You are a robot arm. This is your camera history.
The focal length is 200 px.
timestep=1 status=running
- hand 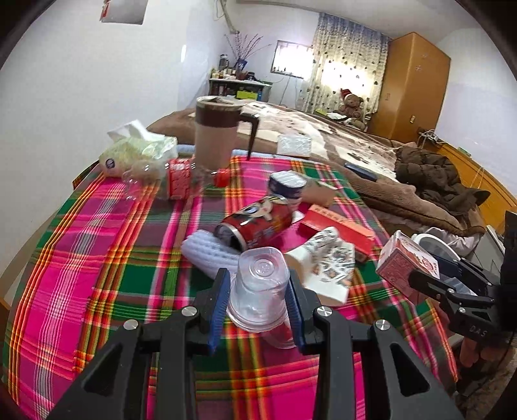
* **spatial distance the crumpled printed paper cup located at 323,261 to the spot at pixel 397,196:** 23.2 in
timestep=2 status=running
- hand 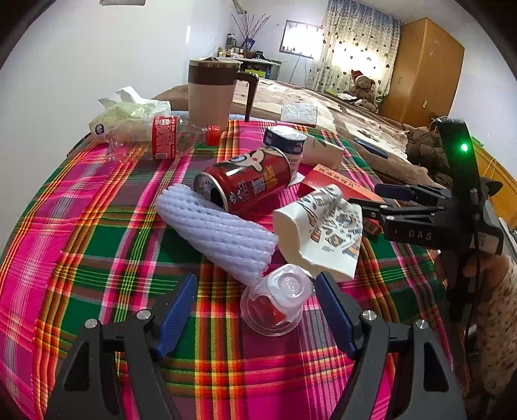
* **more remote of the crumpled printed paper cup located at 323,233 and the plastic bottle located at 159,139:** The plastic bottle
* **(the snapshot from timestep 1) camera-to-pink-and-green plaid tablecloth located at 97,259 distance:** 6.7 in
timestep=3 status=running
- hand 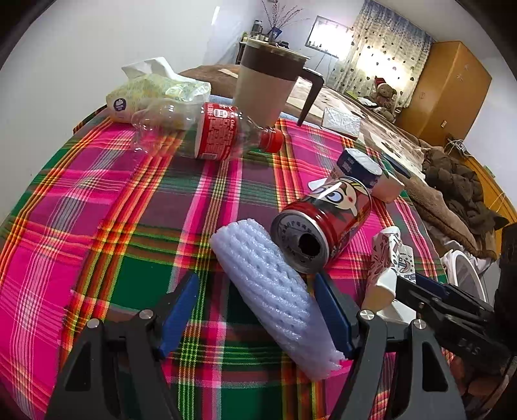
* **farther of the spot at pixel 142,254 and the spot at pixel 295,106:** The spot at pixel 295,106
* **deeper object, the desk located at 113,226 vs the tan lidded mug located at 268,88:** The tan lidded mug
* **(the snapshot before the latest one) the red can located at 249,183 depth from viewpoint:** 6.1 in
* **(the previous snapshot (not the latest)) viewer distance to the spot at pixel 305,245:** 6.0 in
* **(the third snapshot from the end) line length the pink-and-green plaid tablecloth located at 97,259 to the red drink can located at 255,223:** 7.3 in
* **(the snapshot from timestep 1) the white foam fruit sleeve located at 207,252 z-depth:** 7.1 in
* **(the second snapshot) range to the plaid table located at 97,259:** 5.0 in
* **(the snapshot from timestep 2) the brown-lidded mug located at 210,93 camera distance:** 10.1 in
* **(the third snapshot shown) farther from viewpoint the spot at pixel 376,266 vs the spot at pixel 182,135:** The spot at pixel 182,135
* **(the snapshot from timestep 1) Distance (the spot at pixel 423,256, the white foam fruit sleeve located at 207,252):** 8.9 in
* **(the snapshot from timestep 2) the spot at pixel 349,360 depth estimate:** 4.1 in
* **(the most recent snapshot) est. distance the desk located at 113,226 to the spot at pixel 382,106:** 105.0 in
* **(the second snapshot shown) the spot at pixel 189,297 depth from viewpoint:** 3.8 in
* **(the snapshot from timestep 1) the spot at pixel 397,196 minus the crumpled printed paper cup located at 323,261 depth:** 14.5 in
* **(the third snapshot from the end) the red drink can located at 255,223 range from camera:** 7.7 in
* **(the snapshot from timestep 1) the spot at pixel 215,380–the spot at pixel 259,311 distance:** 3.0 in
